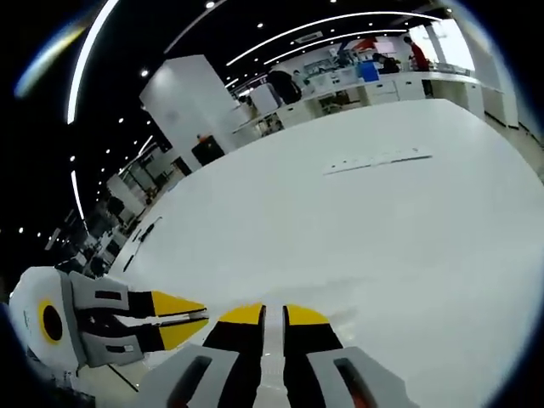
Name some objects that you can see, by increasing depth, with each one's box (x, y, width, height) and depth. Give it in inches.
1. white cabinet: [365, 81, 35, 24]; 54.2 in
2. white cabinet: [276, 102, 39, 26]; 76.6 in

